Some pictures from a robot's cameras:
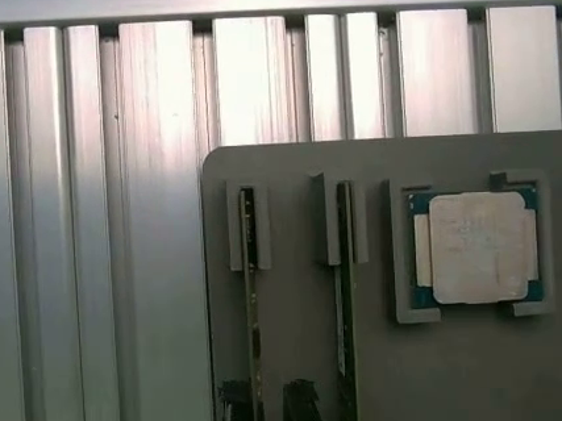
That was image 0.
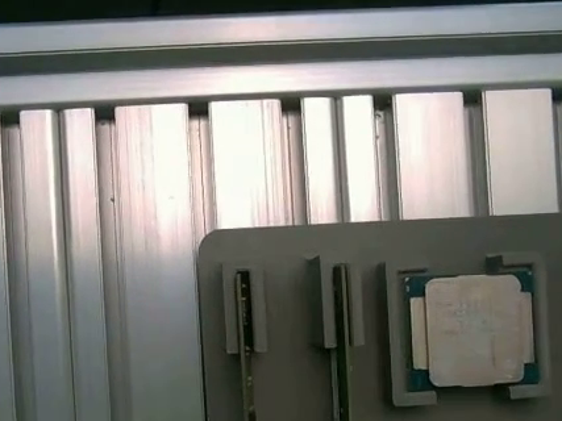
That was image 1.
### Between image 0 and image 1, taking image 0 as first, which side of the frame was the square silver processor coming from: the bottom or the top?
the top

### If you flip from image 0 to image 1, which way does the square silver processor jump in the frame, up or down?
down

